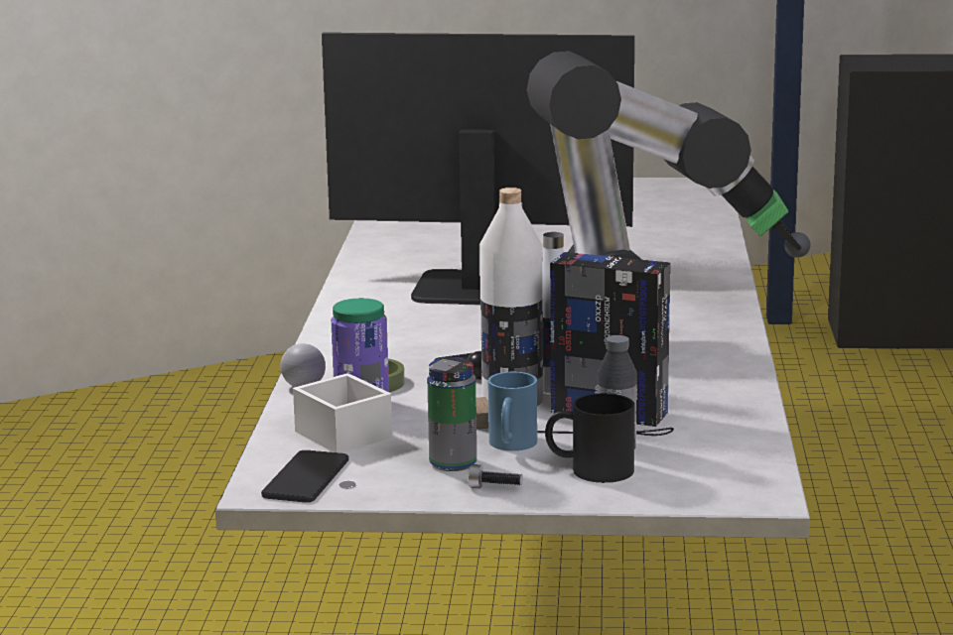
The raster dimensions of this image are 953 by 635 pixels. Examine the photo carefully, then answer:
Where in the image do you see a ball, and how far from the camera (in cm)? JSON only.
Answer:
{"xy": [801, 242], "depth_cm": 292.5}

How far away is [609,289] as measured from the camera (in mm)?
2590

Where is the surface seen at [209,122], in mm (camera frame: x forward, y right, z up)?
(5173, -727, 532)

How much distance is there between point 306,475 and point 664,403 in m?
0.53

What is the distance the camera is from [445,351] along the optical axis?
2.94m

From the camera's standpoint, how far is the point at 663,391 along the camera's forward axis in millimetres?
2640

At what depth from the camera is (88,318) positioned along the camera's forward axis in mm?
5164

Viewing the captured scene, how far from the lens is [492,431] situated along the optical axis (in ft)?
8.39

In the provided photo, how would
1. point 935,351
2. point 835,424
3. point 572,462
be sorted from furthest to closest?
point 935,351 > point 835,424 > point 572,462

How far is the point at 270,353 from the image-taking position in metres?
5.45

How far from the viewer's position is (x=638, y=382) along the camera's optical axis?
261.5 cm

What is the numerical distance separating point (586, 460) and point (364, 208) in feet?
3.00

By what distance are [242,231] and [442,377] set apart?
2943mm

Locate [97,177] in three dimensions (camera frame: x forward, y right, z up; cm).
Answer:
(506.6, -101.1, 37.5)

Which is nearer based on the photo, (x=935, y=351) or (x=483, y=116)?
(x=483, y=116)

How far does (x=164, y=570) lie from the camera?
13.533 feet

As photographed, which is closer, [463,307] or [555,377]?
[555,377]

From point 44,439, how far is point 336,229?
3.524 feet

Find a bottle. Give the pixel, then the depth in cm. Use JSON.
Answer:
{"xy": [511, 295], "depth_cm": 263.9}
